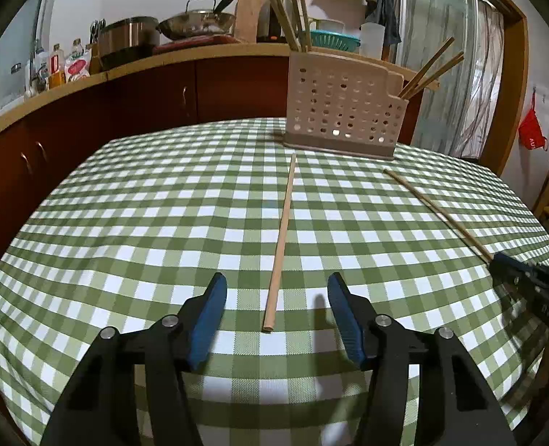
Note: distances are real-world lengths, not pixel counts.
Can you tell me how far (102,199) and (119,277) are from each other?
0.449ft

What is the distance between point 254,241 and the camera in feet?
0.562

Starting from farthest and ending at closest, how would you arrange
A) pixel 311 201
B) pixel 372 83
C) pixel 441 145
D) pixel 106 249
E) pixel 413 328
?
pixel 441 145, pixel 372 83, pixel 311 201, pixel 106 249, pixel 413 328

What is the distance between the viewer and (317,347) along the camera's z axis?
111mm

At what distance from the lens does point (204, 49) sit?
1.552 feet

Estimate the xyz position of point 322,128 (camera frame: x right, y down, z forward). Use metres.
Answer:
(0.069, -0.136, 0.297)

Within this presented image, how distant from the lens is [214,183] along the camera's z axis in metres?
0.234

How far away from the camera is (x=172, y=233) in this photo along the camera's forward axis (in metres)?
0.171

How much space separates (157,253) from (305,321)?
0.385ft

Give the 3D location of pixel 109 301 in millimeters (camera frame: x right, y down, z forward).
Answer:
(-115, 54, 117)

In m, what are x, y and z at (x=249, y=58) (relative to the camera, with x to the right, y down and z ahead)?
(-0.073, -0.467, 0.510)

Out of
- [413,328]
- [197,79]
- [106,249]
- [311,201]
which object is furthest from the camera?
[197,79]

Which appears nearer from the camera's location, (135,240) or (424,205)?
(135,240)

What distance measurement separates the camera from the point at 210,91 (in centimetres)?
57.4

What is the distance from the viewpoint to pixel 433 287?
0.454 feet

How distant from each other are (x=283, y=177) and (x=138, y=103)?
0.673 metres

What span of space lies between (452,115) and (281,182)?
177.5 centimetres

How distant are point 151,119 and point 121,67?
0.788 feet

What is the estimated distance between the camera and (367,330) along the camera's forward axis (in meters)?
0.072

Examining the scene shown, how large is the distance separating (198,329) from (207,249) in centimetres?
9.1

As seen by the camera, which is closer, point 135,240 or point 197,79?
point 135,240

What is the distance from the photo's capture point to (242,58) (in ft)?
1.667

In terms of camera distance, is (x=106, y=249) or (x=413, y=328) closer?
(x=413, y=328)
